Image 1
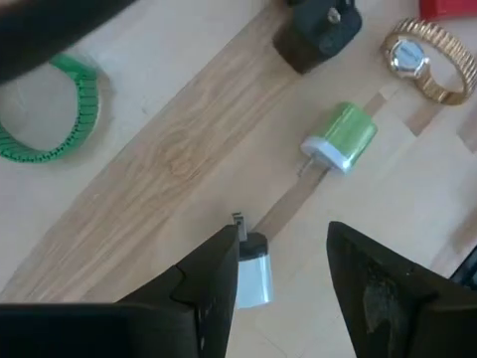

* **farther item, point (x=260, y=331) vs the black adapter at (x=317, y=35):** point (x=260, y=331)
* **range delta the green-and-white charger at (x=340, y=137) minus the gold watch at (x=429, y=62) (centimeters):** -3.6
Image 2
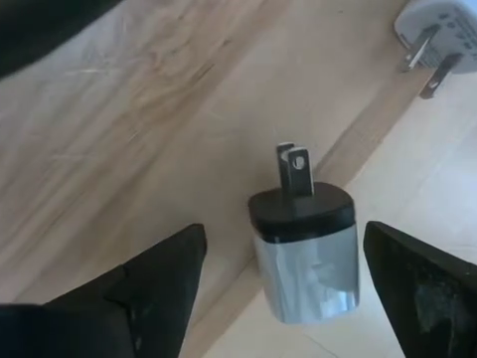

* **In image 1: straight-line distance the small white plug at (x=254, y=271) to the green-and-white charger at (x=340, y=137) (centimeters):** 8.8
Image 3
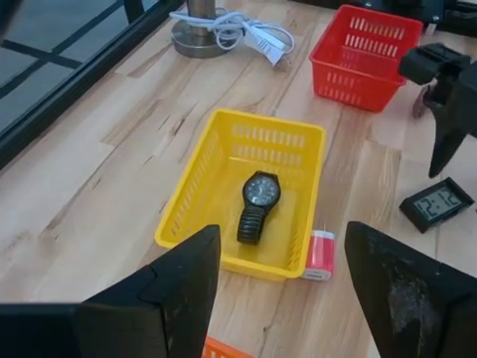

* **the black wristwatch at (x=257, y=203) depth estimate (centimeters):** 30.3
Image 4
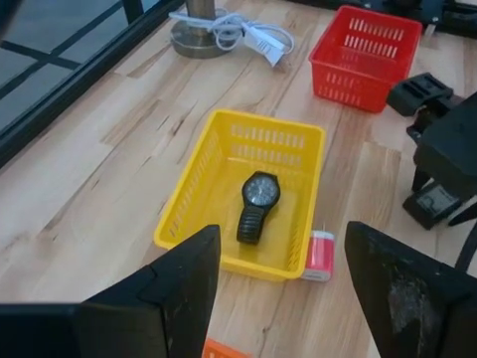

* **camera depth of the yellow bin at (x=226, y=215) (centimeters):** 31.5
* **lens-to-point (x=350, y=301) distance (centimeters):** 26.2
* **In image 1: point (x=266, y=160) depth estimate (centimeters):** 20.2
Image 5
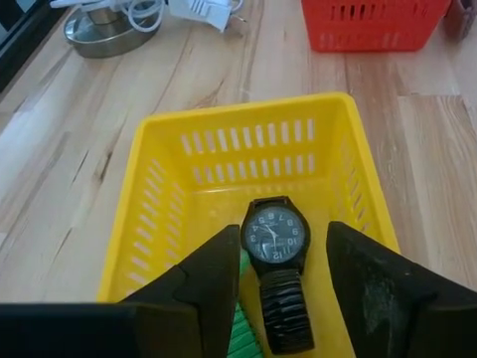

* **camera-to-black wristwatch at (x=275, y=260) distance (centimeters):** 15.8
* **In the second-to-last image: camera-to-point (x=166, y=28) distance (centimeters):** 52.8
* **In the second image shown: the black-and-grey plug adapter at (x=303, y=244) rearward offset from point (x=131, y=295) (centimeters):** 2.4
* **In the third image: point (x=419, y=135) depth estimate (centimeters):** 37.4
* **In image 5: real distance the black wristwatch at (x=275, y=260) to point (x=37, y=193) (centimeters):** 18.4
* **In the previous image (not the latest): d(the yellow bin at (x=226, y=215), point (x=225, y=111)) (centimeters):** 10.1
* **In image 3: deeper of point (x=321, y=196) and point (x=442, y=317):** point (x=321, y=196)
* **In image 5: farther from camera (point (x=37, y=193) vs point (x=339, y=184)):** point (x=37, y=193)
